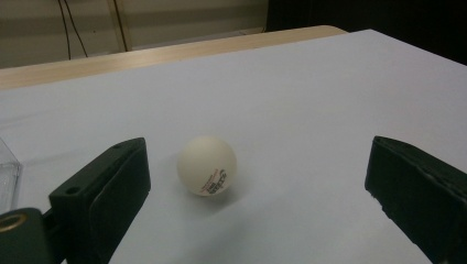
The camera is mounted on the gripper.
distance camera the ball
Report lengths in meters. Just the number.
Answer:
0.145
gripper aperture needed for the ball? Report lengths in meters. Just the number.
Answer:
0.038
